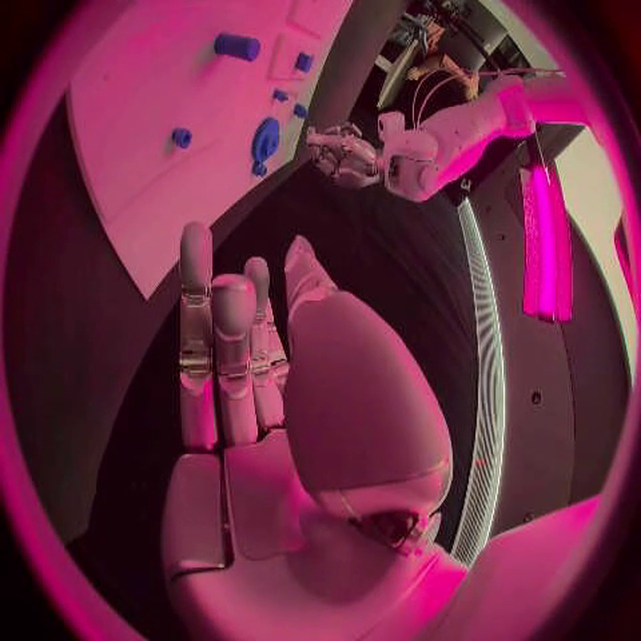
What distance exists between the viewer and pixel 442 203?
1902 mm

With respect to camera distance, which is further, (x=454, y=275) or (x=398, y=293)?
(x=454, y=275)

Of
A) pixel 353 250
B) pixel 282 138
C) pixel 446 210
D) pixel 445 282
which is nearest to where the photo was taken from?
pixel 282 138

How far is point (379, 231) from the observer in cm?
105.7

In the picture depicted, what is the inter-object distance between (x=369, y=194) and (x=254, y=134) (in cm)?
118.8

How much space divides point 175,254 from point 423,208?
201.7 cm

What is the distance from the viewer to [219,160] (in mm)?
176

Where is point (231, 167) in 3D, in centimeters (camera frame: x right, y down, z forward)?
(-11.9, -17.5, 20.8)

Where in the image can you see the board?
[148,148]

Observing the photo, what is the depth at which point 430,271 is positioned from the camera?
45.73 inches

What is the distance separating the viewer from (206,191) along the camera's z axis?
18.8cm

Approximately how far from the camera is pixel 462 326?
115.8cm

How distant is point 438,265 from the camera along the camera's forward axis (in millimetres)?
1254

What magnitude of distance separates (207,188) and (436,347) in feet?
3.91

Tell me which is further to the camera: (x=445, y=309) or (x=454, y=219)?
(x=454, y=219)

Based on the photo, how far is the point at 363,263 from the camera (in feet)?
2.98

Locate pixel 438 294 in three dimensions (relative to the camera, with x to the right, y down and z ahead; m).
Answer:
(0.893, -0.148, 1.120)

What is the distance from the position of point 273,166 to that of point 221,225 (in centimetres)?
15.0
